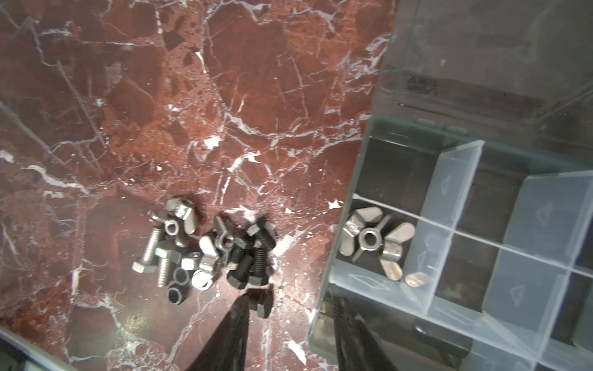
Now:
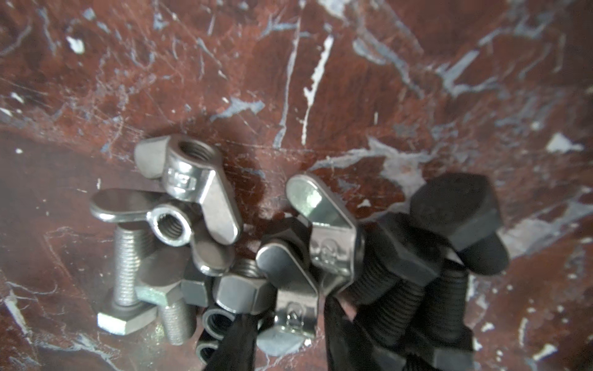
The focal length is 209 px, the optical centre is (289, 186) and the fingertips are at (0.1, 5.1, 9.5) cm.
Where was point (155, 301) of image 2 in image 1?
[161, 256]
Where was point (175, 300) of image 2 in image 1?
[168, 257]
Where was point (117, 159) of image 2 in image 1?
[159, 203]
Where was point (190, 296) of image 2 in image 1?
[173, 255]
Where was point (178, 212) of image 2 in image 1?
[176, 222]
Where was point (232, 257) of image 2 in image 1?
[190, 240]
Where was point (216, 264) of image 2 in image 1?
[184, 242]
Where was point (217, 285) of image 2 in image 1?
[183, 256]
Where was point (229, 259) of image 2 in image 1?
[189, 240]
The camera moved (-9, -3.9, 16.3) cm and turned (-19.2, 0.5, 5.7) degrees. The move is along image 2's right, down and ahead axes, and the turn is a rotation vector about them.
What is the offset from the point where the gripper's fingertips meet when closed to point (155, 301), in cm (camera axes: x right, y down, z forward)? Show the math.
Match in image 1: (161, 256)
Lens distortion: small
With the camera's turn undone = (161, 256) rotated by (19.2, -0.5, -5.7) degrees = (170, 195)
Shift in y = 195 - 301 = -106 px
Pixels from centre = 195 - 186 = 9 px
Depth = (focal length × move down - pixels from centre × move ahead) / shift = (209 × (-3.9) - 9 × 16.3) / (-106) = (-815.1 - 146.7) / (-106) = -961.8 / (-106) = 9.1 cm
Right of the camera ≈ -5.9 cm
Down from the camera ≈ 4.7 cm
From the fingertips = (right, down, depth) - fingertips = (-5.9, 4.7, 9.1) - (0.1, 5.1, 9.5) = (-6.0, -0.4, -0.4) cm
Between the fingers? no
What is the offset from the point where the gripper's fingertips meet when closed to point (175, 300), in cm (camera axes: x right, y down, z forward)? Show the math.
Match in image 1: (168, 257)
Lens distortion: small
With the camera's turn undone = (168, 257) rotated by (19.2, -0.5, -5.7) degrees = (177, 196)
Shift in y = 196 - 300 = -104 px
Pixels from centre = 196 - 186 = 10 px
Depth = (focal length × move down - pixels from centre × move ahead) / shift = (209 × (-3.9) - 10 × 16.3) / (-104) = (-815.1 - 163) / (-104) = -978.1 / (-104) = 9.4 cm
Right of the camera ≈ -5.2 cm
Down from the camera ≈ 4.8 cm
From the fingertips = (right, down, depth) - fingertips = (-5.2, 4.8, 9.4) - (0.1, 5.1, 9.5) = (-5.3, -0.3, -0.1) cm
Between the fingers? no
